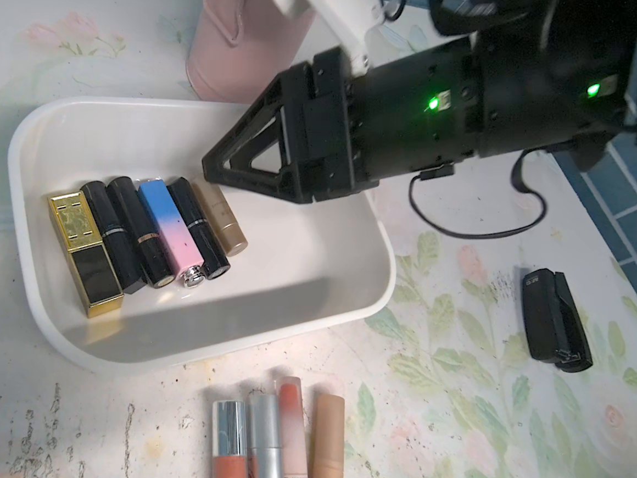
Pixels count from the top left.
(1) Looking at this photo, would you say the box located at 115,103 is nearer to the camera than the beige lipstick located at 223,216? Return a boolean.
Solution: true
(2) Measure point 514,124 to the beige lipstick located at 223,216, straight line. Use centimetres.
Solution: The distance is about 18.4 centimetres.
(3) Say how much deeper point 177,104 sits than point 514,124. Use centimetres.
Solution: 6.5 centimetres more distance.
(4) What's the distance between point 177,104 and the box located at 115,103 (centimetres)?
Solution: Estimated: 4.3 centimetres.
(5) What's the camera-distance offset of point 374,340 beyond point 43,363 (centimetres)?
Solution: That's about 15.5 centimetres.
